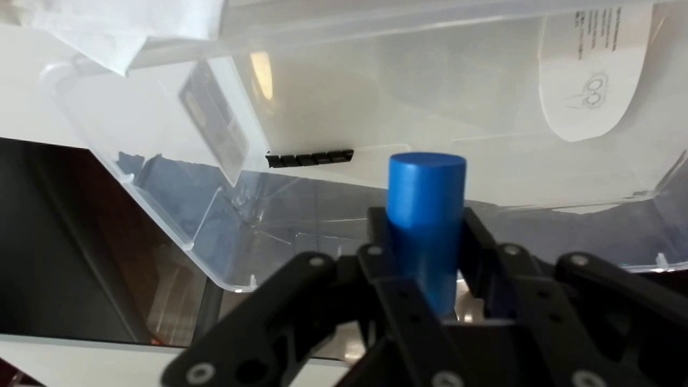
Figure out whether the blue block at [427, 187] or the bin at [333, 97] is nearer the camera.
The blue block is in front.
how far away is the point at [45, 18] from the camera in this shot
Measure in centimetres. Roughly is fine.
It's 14 cm away.
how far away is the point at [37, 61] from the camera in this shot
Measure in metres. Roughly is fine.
0.27 m, roughly.
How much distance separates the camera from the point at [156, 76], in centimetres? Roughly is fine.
Estimated at 28 cm.
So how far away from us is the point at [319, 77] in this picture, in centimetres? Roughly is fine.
The point at [319, 77] sits about 28 cm away.
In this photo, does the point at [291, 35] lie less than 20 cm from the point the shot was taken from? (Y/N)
Y.
